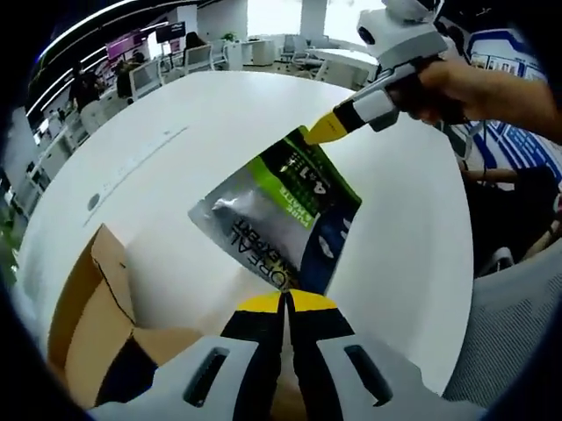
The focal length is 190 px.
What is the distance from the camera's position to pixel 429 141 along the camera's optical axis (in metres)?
0.332

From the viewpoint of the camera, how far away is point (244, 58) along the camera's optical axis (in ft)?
10.569

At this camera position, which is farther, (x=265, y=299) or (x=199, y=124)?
(x=199, y=124)

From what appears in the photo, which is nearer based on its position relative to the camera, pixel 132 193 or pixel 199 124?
pixel 132 193

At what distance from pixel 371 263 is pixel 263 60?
4.822 metres

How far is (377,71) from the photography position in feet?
4.118

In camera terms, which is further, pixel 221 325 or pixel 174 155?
pixel 174 155

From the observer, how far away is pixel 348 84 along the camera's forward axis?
211.8 centimetres

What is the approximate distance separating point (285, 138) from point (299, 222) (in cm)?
8.2

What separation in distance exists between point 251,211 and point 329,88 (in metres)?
0.524

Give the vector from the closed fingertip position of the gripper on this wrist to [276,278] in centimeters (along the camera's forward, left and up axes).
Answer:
(0.8, 0.6, -0.2)

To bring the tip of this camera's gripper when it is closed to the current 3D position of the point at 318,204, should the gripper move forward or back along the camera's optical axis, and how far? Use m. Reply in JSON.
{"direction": "forward", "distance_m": 0.049}

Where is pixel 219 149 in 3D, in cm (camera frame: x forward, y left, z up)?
(26.9, 10.6, 9.3)

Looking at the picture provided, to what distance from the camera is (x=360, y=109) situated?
129 mm

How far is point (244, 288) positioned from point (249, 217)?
7.2cm

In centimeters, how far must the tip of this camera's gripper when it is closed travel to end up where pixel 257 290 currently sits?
4.4

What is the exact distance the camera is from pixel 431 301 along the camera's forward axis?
0.139 m

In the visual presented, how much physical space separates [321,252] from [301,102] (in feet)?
1.188

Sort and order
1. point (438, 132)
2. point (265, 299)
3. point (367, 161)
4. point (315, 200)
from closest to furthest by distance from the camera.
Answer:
point (265, 299), point (315, 200), point (367, 161), point (438, 132)

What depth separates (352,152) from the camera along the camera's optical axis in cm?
27.2

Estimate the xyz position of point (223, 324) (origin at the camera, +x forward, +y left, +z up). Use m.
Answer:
(0.134, 0.056, -0.102)

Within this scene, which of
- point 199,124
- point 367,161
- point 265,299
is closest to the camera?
point 265,299

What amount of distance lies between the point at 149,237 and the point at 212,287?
0.347ft

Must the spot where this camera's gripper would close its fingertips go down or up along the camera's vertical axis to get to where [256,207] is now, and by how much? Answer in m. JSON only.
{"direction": "up", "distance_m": 0.051}

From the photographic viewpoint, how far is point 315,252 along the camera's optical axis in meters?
0.159

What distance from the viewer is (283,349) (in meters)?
0.123

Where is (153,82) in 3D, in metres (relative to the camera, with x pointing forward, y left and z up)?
(1.473, 1.700, 1.596)
